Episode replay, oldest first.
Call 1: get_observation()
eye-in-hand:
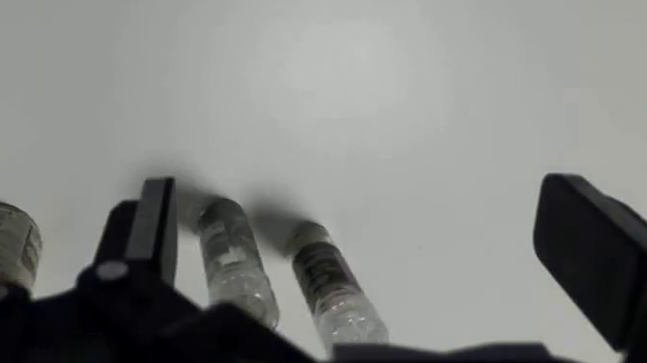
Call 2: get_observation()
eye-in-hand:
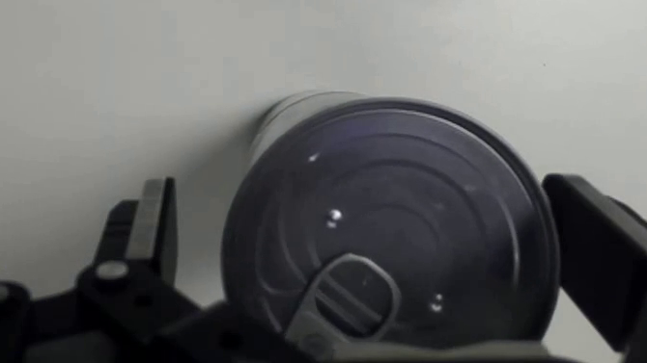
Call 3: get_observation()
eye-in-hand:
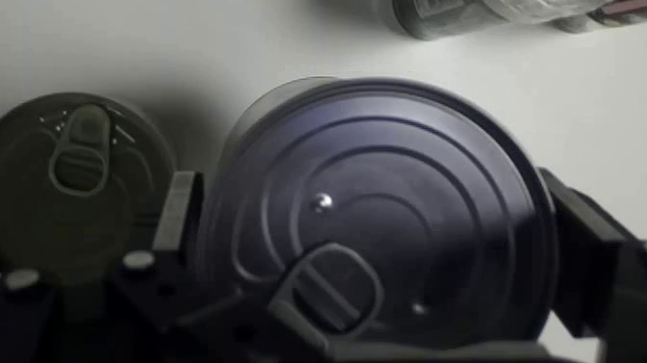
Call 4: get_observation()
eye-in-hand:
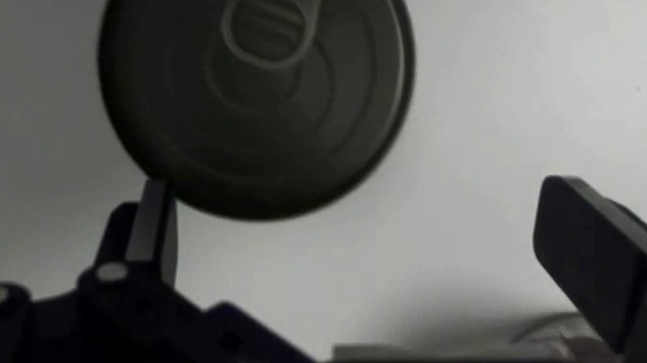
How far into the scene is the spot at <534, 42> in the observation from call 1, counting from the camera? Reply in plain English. Depth: 22.1 inches.
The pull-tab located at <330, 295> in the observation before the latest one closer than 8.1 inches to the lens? Yep
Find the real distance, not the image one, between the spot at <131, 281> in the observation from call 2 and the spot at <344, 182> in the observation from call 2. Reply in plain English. Best guess: 2.3 inches.
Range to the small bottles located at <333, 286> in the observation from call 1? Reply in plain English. The depth is 19.5 inches.
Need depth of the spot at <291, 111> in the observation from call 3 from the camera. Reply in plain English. Roughly 5.8 inches.
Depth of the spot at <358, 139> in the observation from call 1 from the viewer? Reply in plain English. I'd estimate 21.9 inches.
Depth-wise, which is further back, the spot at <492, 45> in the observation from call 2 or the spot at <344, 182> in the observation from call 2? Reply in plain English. The spot at <492, 45> in the observation from call 2, by depth.
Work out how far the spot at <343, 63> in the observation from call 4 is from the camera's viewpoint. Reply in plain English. Looks like 5.9 inches.
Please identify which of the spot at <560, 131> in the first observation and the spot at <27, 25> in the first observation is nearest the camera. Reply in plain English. The nearer one is the spot at <27, 25> in the first observation.
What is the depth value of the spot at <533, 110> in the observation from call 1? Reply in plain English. Somewhere near 23.2 inches.
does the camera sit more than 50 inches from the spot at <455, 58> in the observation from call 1 Nope
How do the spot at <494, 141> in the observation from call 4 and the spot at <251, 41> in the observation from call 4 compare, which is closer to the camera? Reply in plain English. It's the spot at <251, 41> in the observation from call 4.
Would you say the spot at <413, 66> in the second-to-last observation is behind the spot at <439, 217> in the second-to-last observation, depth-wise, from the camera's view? Yep
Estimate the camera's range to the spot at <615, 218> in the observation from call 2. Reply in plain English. The spot at <615, 218> in the observation from call 2 sits about 5.7 inches away.
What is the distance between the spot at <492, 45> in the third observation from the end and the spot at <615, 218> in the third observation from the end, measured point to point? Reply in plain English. My estimate is 9.0 inches.
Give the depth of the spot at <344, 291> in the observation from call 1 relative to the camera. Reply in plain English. Estimated at 19.2 inches.
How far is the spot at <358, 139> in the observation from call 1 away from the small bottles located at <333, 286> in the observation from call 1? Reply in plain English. ~5.1 inches
